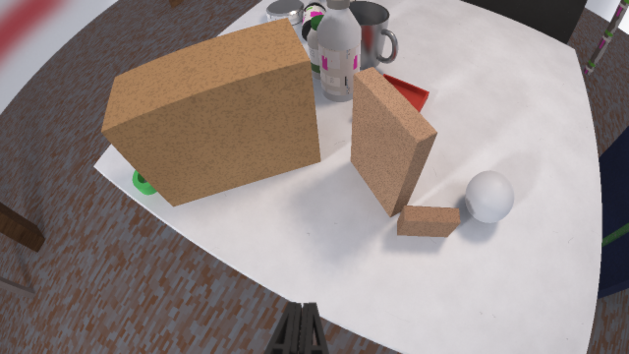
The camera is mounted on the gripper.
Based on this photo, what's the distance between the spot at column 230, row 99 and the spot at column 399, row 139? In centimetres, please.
15.9
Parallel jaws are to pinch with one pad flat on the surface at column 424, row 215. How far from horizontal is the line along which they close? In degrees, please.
89
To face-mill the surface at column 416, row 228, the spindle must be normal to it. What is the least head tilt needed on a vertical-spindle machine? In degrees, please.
90
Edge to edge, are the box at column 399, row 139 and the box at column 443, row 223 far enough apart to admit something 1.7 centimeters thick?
No.
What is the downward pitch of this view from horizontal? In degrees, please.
59
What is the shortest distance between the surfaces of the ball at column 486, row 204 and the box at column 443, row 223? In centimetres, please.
2.4
